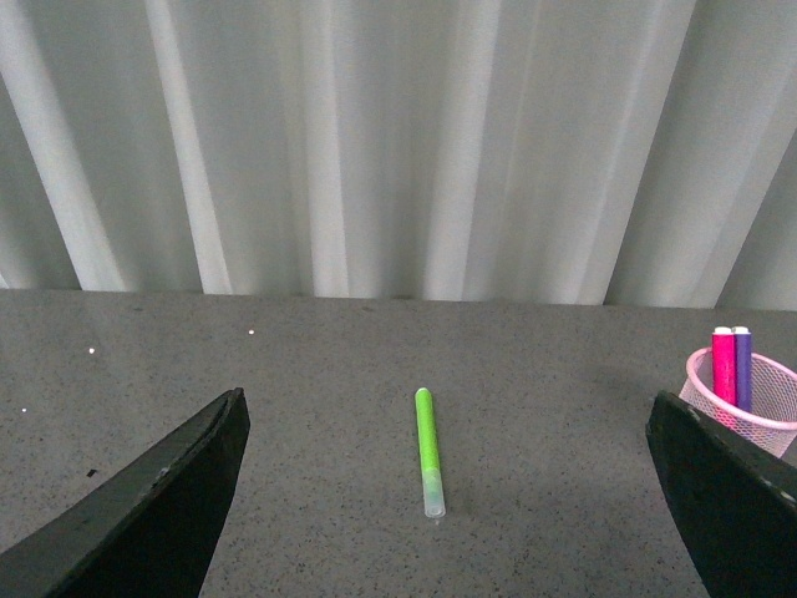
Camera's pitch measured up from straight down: 60 deg
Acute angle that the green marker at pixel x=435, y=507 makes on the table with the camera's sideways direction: 87 deg
